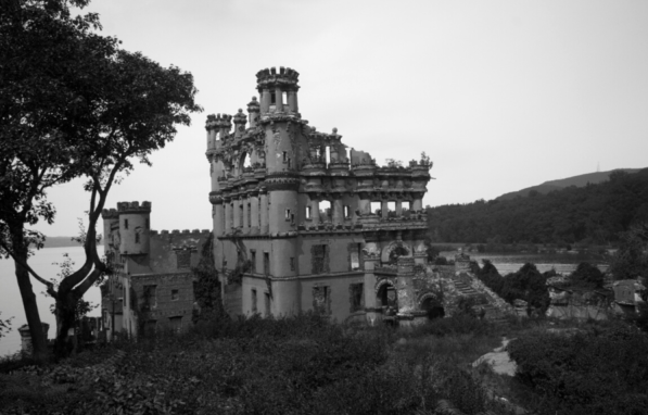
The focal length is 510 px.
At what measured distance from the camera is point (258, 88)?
31287mm

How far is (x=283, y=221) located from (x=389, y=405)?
70.9 ft

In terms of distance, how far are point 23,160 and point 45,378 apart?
5481 mm

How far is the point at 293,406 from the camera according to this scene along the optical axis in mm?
10633

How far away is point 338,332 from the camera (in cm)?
1612

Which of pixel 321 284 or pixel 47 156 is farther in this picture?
pixel 321 284

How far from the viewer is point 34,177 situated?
1394 centimetres

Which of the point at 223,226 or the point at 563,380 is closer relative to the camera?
the point at 563,380

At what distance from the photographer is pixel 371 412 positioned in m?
10.0

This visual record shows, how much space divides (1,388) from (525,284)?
49.0m

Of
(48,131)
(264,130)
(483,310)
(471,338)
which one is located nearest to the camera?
(48,131)

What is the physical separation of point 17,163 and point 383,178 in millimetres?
25727

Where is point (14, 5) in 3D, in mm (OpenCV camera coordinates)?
(-7913, -5150, 13052)

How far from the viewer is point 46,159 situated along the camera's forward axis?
12983 mm

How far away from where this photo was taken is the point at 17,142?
12.3m

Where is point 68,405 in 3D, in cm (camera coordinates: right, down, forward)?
(-479, 372, 967)

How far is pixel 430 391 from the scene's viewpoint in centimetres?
1111

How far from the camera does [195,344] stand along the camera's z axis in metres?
16.6

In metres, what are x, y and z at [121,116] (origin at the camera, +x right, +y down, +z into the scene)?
(-6.37, -2.84, 16.06)

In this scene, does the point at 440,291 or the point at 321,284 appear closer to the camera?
the point at 440,291

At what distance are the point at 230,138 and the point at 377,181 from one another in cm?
1189

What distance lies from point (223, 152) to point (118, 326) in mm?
14831

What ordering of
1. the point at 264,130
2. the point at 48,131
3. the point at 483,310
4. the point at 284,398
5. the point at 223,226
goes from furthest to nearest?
the point at 223,226
the point at 264,130
the point at 483,310
the point at 48,131
the point at 284,398
